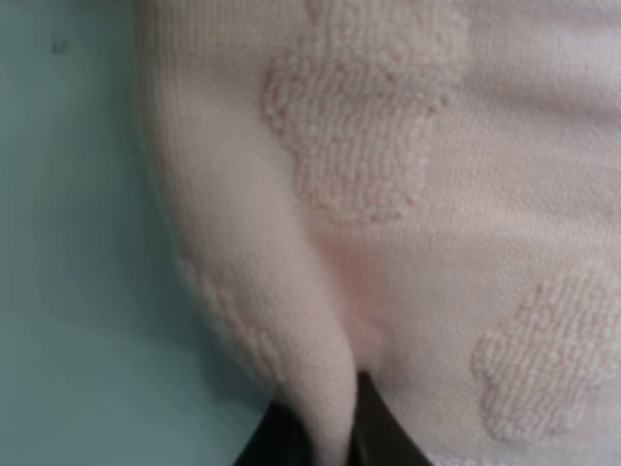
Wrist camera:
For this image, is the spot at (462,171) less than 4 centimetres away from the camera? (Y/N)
N
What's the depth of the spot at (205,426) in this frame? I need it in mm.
About 115 millimetres
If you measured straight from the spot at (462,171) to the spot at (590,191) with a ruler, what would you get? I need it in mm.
About 22 millimetres
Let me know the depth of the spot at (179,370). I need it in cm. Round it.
About 11 centimetres
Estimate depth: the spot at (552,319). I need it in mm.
About 103 millimetres
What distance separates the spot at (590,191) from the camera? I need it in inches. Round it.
About 4 inches
